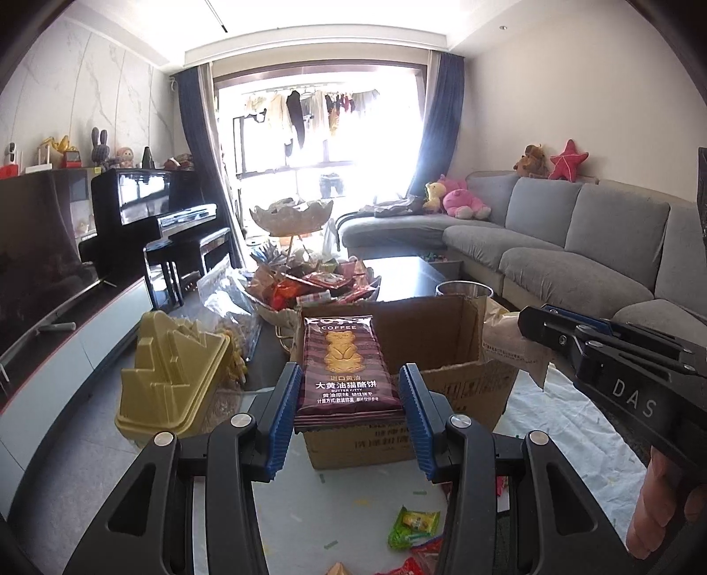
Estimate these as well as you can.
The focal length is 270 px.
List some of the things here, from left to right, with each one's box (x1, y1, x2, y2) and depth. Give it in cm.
yellow plastic container: [115, 311, 233, 444]; 26.5 cm
clear plastic bag: [197, 257, 261, 362]; 52.7 cm
snack bowl: [250, 201, 333, 237]; 52.6 cm
cardboard box: [291, 295, 518, 469]; 37.9 cm
red candy wrapper: [302, 272, 352, 291]; 56.9 cm
clear plastic bag: [321, 218, 342, 261]; 82.7 cm
red candy wrapper: [337, 285, 375, 303]; 50.7 cm
pink plush toy: [442, 188, 491, 220]; 212.1 cm

